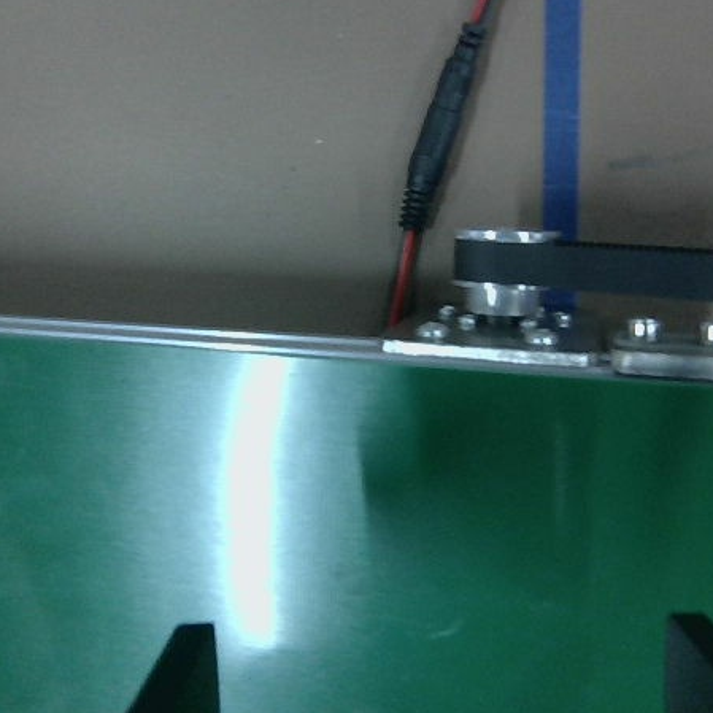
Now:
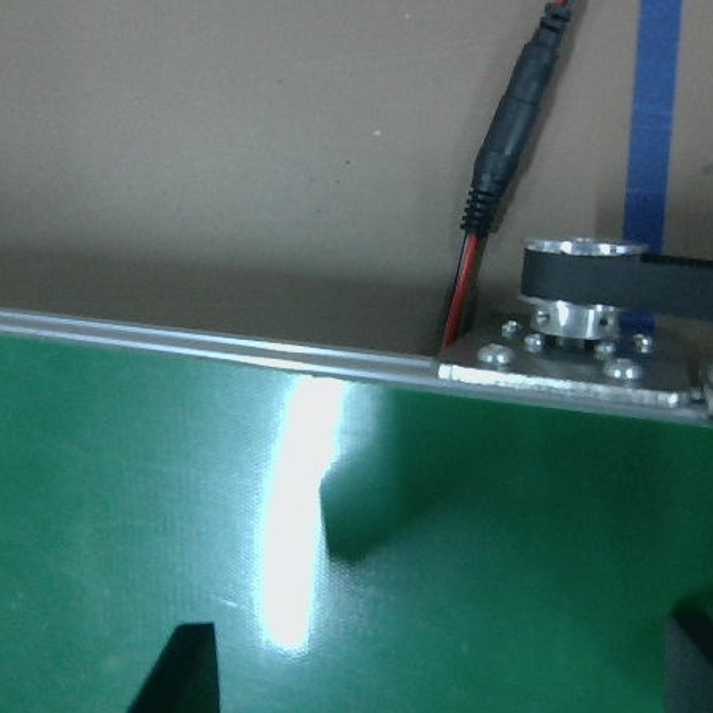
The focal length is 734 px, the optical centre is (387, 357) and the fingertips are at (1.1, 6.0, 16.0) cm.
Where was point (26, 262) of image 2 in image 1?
out of view
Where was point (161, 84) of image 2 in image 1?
[113, 102]
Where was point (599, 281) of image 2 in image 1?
[522, 265]
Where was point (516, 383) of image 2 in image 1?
[451, 353]
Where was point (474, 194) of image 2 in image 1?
[409, 194]
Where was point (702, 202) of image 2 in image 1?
[608, 194]
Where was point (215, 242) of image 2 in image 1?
[173, 246]
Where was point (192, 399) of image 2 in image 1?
[169, 386]
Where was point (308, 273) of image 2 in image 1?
[263, 271]
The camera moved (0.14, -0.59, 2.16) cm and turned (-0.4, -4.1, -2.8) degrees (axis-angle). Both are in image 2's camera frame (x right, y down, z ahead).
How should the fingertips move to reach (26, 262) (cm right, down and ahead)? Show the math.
In image 1: out of view, so can't triangulate
Depth ≈ 25.6 cm
Right of the camera = (x - centre x) · depth / focal length = (26 - 387) · 25.6 / 734 = -12.6 cm
Down from the camera = (y - centre y) · depth / focal length = (262 - 357) · 25.6 / 734 = -3.3 cm
Offset = (right, down, depth) - fingertips = (-12.6, -3.3, 25.6) - (1.1, 6.0, 16.0) = (-13.7, -9.3, 9.6) cm
Would the fingertips close on that exact spot? no
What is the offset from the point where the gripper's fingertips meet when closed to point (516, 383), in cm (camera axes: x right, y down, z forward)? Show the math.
In image 1: (451, 353)
Lens distortion: small
With the camera's turn undone = (451, 353) rotated by (0.4, 4.1, 2.8) degrees = (505, 352)
Parallax in y = 352 - 383 = -31 px
Pixels from centre = 352 - 357 = -5 px
Depth = (focal length · move down - pixels from centre · move ahead) / parallax = (734 · (-0.59) - (-5) · 2.16) / (-31) = (-433.06 - (-10.8)) / (-31) = -422.26 / (-31) = 13.6 cm
Right of the camera = (x - centre x) · depth / focal length = (516 - 387) · 13.6 / 734 = 2.4 cm
Down from the camera = (y - centre y) · depth / focal length = (383 - 357) · 13.6 / 734 = 0.5 cm
Offset = (right, down, depth) - fingertips = (2.4, 0.5, 13.6) - (1.1, 6.0, 16.0) = (1.3, -5.5, -2.4) cm
Would the fingertips close on that exact spot? no
